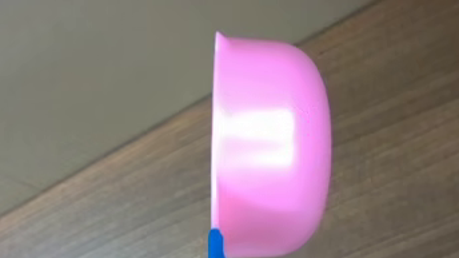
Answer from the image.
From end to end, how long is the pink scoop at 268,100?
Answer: 5.9 cm.
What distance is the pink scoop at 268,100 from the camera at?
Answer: 11.0 cm.
